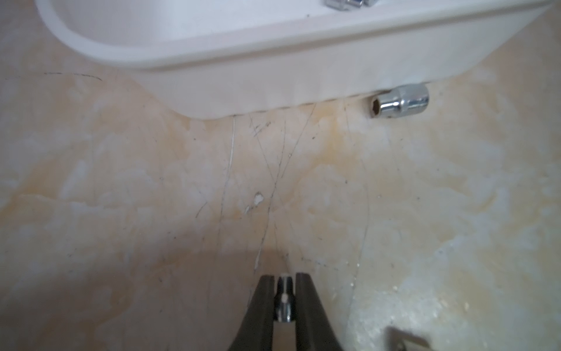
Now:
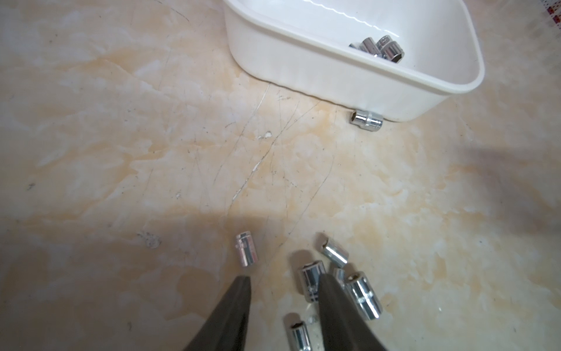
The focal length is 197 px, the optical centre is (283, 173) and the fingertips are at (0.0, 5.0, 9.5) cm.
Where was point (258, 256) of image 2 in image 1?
out of view
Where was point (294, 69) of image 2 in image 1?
[253, 90]
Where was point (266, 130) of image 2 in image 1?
[252, 193]
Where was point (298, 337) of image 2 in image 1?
out of view
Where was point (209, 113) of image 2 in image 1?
[168, 207]
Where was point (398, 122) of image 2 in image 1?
[453, 77]
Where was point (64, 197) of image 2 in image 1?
out of view
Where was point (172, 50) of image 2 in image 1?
[94, 136]
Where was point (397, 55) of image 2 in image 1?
out of view
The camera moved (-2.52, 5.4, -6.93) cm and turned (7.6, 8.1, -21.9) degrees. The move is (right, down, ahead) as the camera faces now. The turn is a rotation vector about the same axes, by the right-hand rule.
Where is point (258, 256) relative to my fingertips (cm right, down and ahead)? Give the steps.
Same point in image 1: out of view, so can't triangulate
Estimated depth ≈ 14.8 cm
Right of the camera ≈ -1.9 cm
Down from the camera ≈ 5.9 cm
Offset = (right, down, depth) − fingertips = (-1.9, 5.9, 14.8) − (0.0, 5.0, 9.5) = (-1.9, 0.9, 5.3) cm
Between the fingers? no
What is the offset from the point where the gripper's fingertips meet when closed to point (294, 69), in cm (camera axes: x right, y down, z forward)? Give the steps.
Same point in image 1: (253, 90)
Lens distortion: small, but non-square pixels can throw off triangulation
Estimated depth ≈ 17.5 cm
Right of the camera ≈ 1.0 cm
Down from the camera ≈ -8.6 cm
Offset = (right, down, depth) − fingertips = (1.0, -8.6, 17.5) − (0.0, 5.0, 9.5) = (1.0, -13.6, 8.0) cm
Between the fingers? no
